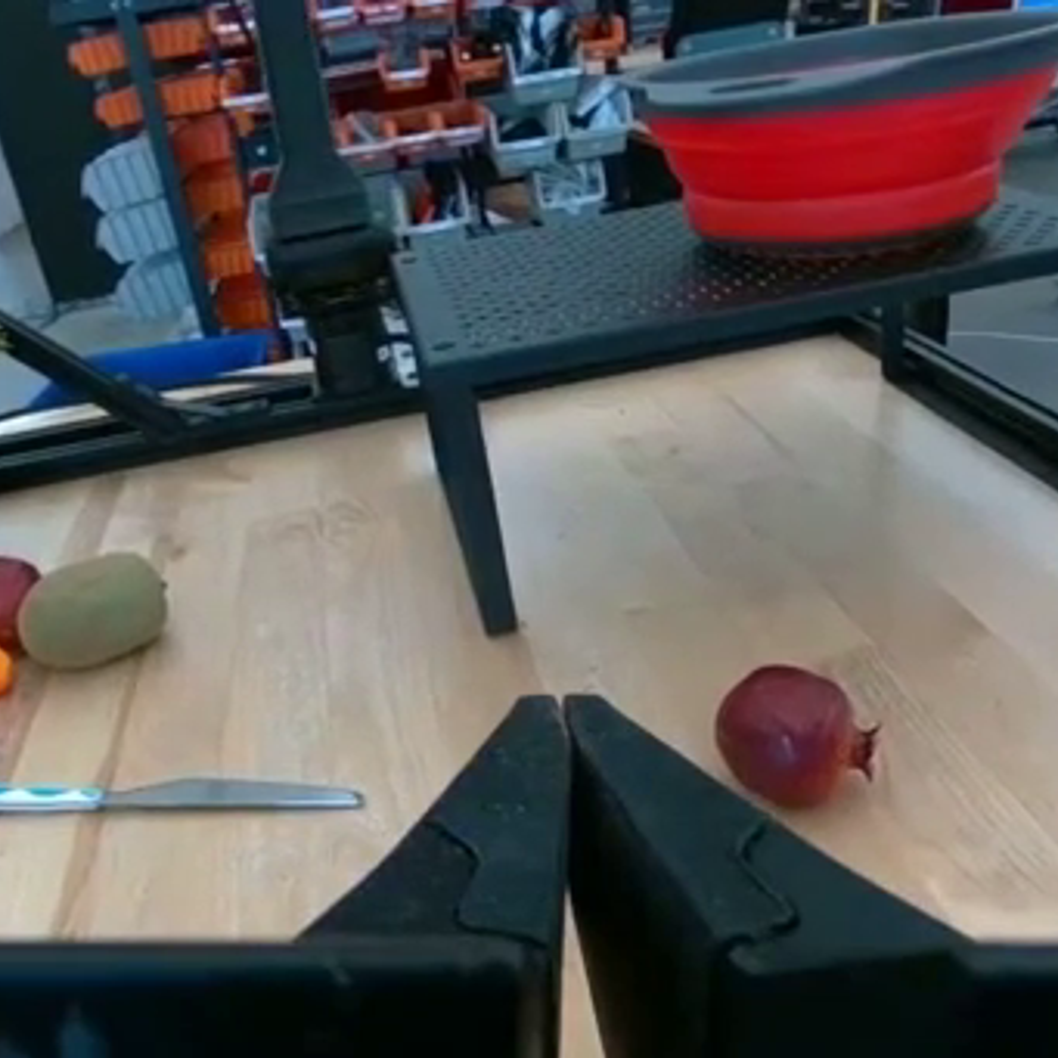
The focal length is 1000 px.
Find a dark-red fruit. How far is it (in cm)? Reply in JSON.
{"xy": [795, 743], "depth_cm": 33.4}
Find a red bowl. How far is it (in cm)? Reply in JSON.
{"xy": [836, 134], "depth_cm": 39.4}
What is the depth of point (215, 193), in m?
2.813
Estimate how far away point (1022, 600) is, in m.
0.437
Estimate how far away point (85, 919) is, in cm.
35.8
